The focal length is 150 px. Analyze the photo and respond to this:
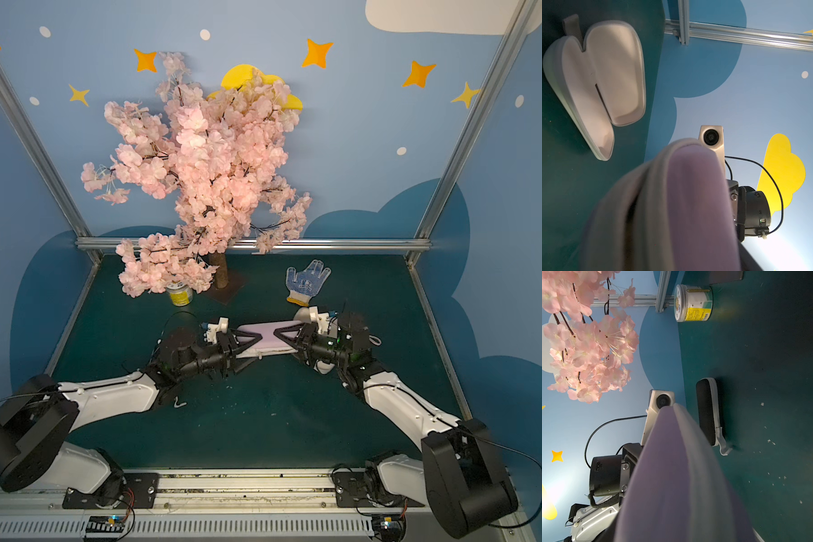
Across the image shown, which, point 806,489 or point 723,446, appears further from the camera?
point 723,446

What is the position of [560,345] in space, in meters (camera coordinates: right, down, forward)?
(-0.198, -0.095, 0.244)

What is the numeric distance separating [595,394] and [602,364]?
0.06 metres

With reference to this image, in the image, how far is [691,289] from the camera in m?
0.37

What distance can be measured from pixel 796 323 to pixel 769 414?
0.13m

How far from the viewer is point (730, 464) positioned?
0.40 m

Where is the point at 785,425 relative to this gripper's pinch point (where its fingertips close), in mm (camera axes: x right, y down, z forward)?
(161, -20, 133)

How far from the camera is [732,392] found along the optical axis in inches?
13.65

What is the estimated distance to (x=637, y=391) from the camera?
756mm

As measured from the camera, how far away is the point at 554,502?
2.357 feet

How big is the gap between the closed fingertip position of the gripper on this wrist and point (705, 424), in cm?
35.0

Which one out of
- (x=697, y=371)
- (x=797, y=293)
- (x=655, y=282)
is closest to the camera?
(x=797, y=293)

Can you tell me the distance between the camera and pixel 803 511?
0.23m

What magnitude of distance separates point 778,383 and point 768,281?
5.57 inches

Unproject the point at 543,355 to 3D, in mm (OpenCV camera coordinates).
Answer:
(-595, -210, 642)

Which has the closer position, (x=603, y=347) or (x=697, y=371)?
(x=603, y=347)

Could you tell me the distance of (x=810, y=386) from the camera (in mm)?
190

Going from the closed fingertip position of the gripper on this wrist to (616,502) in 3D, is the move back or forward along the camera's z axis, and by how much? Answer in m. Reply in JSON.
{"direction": "back", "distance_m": 0.020}

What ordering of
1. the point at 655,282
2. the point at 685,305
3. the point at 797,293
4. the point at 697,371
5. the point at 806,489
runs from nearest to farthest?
the point at 797,293 → the point at 806,489 → the point at 685,305 → the point at 697,371 → the point at 655,282

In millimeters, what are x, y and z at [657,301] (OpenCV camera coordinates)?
(-96, -459, 683)

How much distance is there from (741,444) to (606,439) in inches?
24.88

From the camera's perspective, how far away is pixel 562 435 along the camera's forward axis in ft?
2.28

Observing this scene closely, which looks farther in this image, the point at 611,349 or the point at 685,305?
the point at 685,305

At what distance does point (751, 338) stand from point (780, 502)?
26.0 cm

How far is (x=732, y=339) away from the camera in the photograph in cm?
31.9

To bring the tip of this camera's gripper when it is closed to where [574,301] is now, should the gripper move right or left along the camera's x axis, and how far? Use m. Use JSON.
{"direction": "left", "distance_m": 0.143}

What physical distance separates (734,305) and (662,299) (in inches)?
19.03
